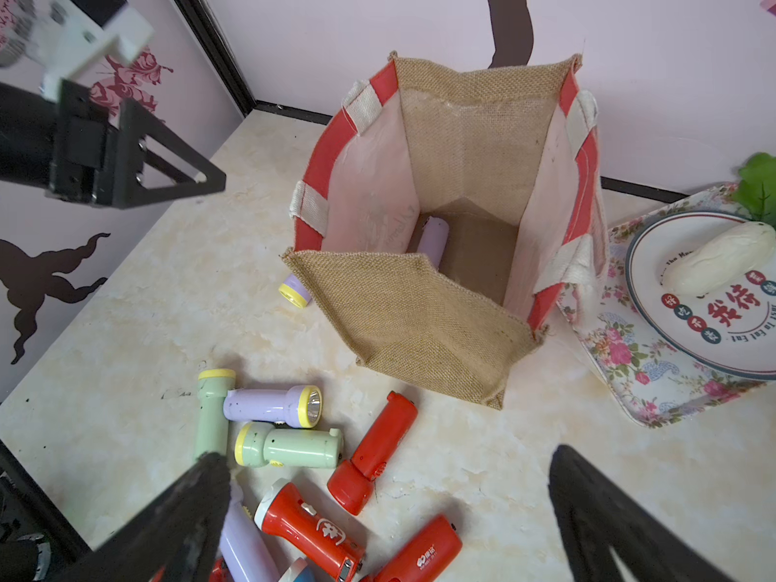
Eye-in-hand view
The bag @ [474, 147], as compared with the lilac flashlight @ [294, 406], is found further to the right in the image.
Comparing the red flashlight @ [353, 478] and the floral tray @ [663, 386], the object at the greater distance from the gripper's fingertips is the floral tray.
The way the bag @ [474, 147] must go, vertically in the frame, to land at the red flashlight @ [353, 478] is down.
